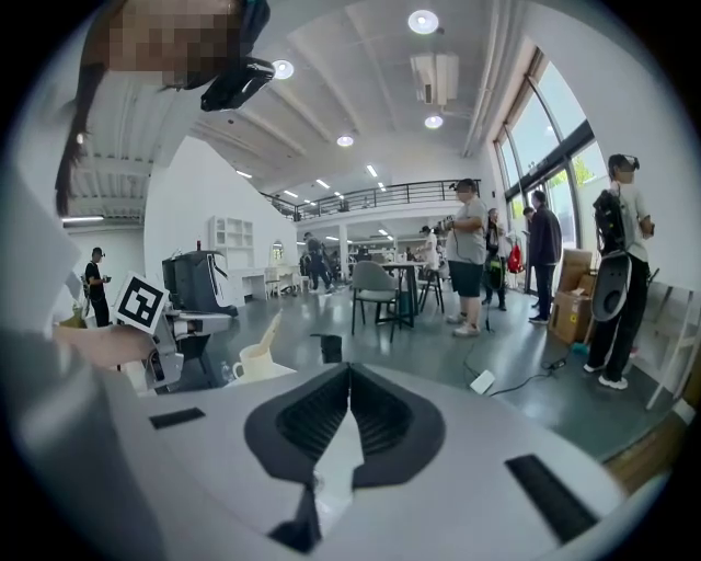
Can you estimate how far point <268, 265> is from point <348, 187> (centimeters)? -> 623.5
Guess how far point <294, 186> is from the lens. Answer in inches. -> 286.6
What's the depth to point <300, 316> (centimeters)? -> 243.1
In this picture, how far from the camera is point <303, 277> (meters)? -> 4.747
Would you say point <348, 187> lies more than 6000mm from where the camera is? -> Yes
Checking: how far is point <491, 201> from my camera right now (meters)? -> 4.022
